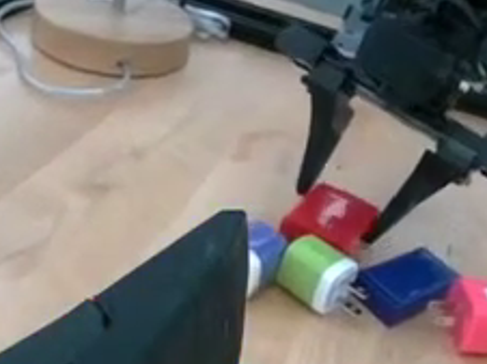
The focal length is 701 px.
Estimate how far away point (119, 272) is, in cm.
38.0
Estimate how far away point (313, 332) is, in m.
0.38
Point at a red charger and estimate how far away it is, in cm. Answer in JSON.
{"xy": [331, 216], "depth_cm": 42.5}
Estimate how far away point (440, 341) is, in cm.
39.4
